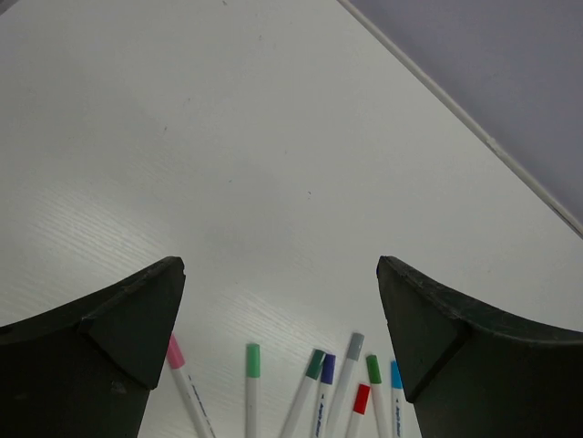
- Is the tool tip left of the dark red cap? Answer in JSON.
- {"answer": true}
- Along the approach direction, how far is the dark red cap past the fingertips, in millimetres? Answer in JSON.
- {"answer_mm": 14}
